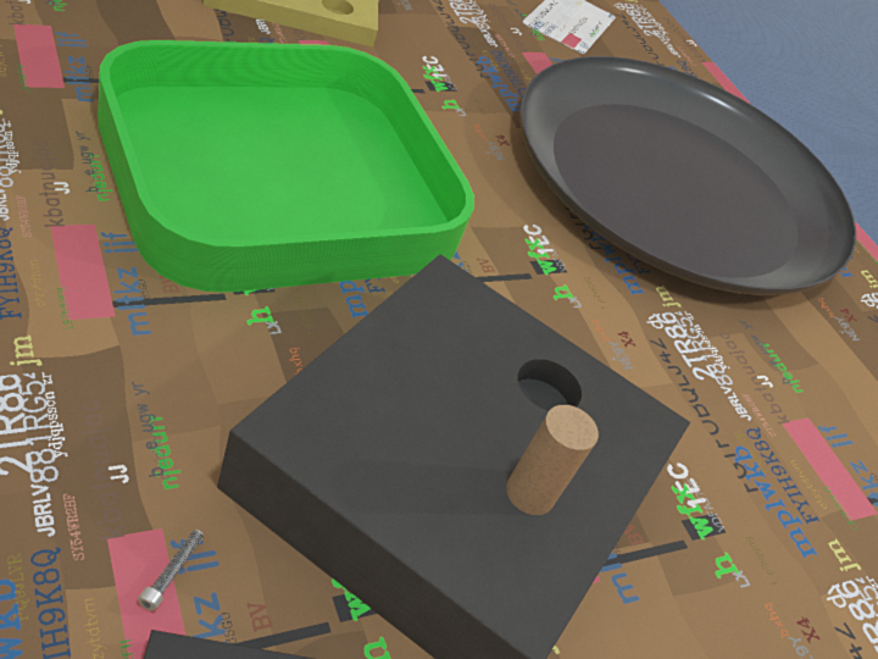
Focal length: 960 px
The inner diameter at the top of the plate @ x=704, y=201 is 0.231 m.
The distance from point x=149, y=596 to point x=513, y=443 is 0.152 m.
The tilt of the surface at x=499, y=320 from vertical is 90°.
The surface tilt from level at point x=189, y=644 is 0°.
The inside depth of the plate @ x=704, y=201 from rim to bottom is 0.020 m.
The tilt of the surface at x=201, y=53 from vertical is 0°.
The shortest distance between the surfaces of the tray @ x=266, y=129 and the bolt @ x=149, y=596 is 0.132 m.
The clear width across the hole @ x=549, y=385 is 0.030 m.
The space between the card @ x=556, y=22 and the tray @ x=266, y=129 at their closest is 0.195 m.
